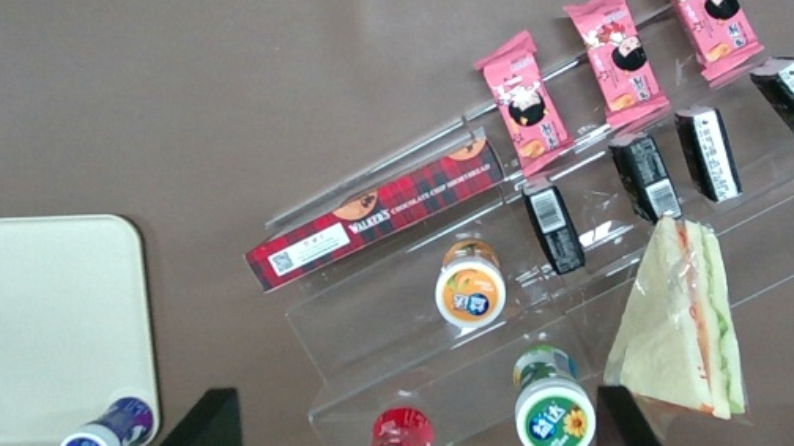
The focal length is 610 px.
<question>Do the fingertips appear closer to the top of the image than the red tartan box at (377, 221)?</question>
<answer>no</answer>
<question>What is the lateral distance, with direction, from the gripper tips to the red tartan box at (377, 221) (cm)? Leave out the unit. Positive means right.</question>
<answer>-7</answer>
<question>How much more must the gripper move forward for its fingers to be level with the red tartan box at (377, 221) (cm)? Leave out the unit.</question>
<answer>38</answer>
